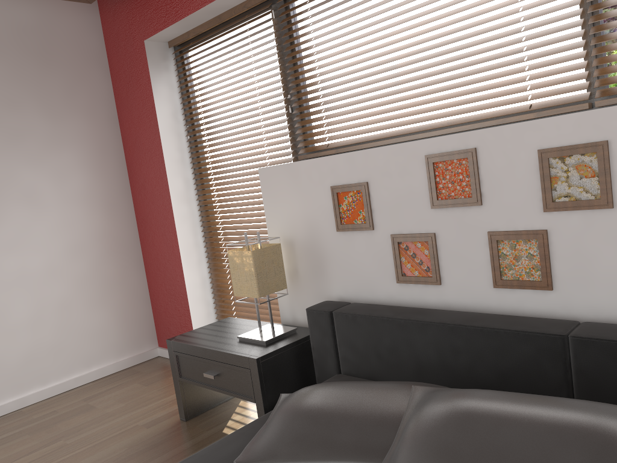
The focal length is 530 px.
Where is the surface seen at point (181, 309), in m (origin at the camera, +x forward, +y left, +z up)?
(3.57, 0.85, -0.52)

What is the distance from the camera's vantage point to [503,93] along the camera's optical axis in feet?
6.63

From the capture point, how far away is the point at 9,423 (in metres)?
3.00

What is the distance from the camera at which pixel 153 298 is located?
3805mm

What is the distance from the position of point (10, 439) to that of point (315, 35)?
8.53 feet

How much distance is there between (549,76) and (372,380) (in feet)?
4.33

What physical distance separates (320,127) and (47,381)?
2.32 meters

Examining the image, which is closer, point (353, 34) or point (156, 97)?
point (353, 34)

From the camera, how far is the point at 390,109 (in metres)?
2.38

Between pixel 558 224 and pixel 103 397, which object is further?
pixel 103 397

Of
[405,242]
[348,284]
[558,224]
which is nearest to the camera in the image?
[558,224]

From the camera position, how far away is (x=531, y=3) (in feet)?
6.27

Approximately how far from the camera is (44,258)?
3341 mm

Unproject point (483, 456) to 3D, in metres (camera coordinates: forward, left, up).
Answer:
(1.16, -0.38, -0.49)

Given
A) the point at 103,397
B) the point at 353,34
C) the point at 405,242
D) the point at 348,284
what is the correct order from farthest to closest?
the point at 103,397
the point at 353,34
the point at 348,284
the point at 405,242

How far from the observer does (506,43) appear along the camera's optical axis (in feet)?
6.52

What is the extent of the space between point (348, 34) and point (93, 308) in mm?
2410

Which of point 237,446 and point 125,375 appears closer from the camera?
point 237,446

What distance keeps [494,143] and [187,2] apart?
199cm

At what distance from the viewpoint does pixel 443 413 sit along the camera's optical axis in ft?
4.25

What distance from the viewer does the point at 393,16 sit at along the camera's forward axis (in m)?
2.28

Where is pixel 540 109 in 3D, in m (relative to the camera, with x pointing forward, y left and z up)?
(1.97, -0.86, 0.45)

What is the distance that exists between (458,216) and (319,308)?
2.31ft
